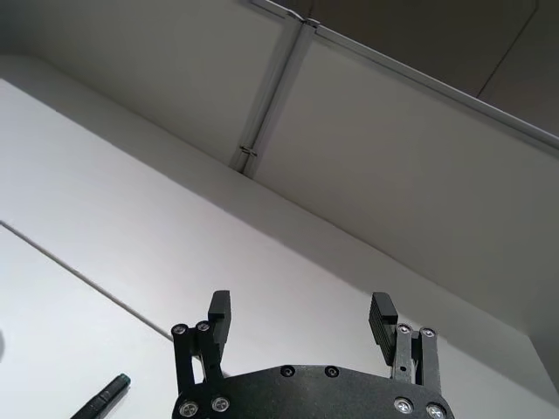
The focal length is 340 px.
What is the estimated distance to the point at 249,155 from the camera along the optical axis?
0.85 m

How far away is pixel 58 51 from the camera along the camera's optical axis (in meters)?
0.92

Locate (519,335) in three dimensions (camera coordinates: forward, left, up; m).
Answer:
(0.766, -0.537, -0.282)

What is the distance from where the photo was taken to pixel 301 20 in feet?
2.38

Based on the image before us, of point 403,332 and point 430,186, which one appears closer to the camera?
point 403,332

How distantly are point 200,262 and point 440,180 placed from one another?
535 mm

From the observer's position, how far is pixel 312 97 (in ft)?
2.50

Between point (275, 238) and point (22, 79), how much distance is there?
704 mm

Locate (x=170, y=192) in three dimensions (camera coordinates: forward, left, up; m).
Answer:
(0.647, 0.209, 0.034)

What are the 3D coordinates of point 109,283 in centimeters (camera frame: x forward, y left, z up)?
(41.2, 20.7, -8.8)

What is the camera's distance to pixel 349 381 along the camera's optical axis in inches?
4.44

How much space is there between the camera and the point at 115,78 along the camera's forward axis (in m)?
0.89

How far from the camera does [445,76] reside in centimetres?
206.8

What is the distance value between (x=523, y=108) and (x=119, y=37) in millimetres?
2151

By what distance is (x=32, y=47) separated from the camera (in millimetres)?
938

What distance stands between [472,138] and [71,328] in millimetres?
746

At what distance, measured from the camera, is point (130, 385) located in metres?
0.32

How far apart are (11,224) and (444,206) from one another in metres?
0.77

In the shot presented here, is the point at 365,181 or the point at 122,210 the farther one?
the point at 365,181

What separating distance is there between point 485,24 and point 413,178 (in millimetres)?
1772

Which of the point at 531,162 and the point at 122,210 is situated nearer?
the point at 122,210

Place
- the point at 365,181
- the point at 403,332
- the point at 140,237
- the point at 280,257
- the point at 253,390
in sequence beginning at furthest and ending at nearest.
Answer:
the point at 365,181 → the point at 280,257 → the point at 140,237 → the point at 403,332 → the point at 253,390

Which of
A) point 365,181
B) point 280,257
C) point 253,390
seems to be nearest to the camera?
point 253,390
